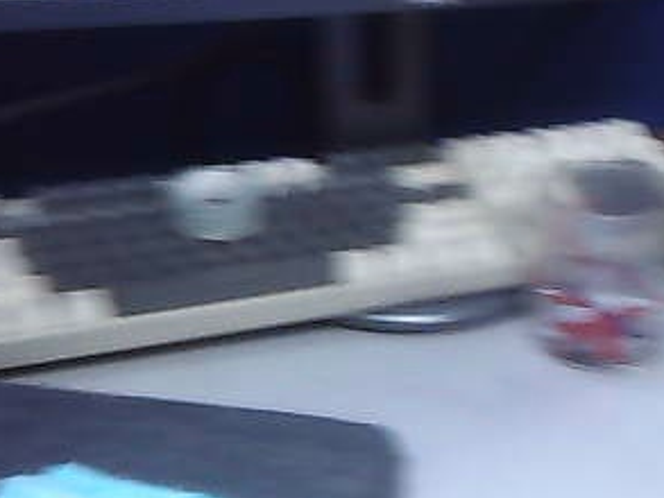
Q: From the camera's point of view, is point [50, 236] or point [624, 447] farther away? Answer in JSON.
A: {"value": "point [50, 236]"}
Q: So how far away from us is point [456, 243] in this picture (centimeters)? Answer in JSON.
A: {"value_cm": 58.0}
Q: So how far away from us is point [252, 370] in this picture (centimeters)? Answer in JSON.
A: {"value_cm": 54.1}
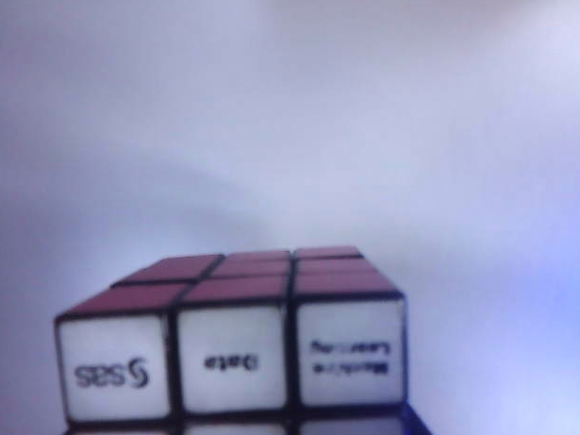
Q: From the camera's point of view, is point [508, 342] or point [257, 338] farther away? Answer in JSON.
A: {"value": "point [508, 342]"}
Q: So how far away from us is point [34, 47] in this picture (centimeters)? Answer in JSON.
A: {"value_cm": 18.9}
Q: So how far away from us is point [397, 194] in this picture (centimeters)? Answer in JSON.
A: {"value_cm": 18.6}
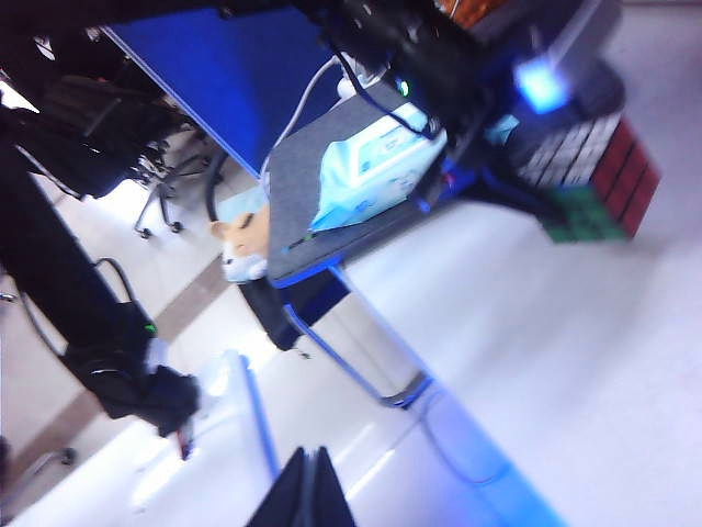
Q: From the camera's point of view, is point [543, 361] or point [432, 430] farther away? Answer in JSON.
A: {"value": "point [432, 430]"}
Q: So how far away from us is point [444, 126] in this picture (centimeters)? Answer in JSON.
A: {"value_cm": 31.9}
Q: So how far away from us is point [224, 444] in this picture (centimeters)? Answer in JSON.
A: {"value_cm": 51.5}
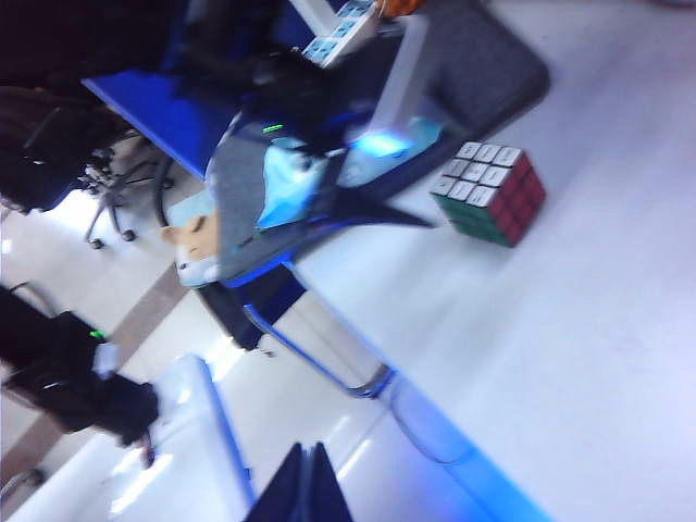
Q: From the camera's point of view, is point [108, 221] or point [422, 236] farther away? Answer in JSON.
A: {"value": "point [108, 221]"}
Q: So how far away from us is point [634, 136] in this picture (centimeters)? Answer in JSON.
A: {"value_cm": 40.1}
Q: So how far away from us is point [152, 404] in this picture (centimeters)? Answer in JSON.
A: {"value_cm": 56.6}
